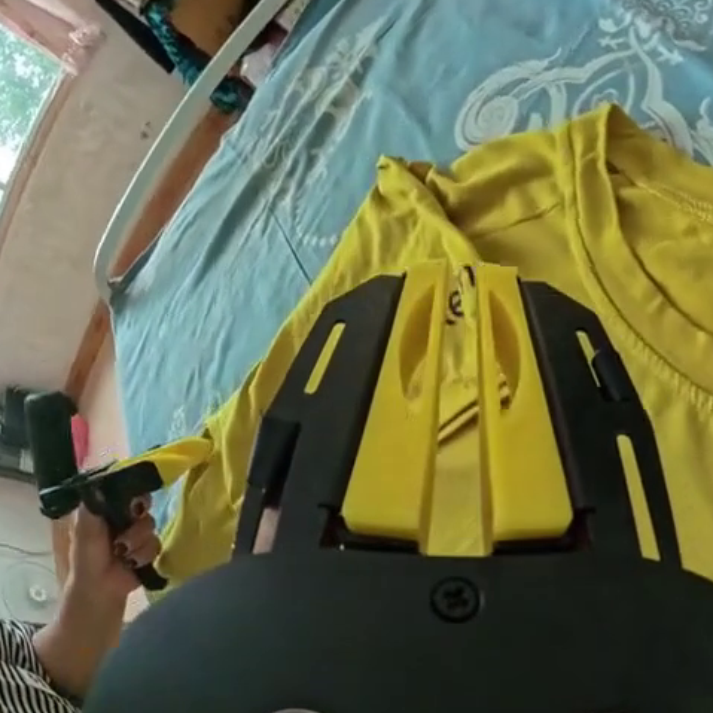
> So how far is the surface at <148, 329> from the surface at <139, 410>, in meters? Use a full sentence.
The segment joining the surface at <148, 329> and the surface at <139, 410> has a length of 0.131 m.
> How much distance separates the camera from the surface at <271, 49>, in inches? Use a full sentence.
Measured from the camera, the surface at <271, 49> is 58.3 in away.
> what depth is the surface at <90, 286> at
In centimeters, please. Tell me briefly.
The surface at <90, 286> is at a depth of 287.1 cm.
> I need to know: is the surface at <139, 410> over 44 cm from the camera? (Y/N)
Y
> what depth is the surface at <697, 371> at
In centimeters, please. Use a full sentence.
In this image, the depth of the surface at <697, 371> is roughly 15.1 cm.
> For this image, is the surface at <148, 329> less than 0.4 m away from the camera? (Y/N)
N
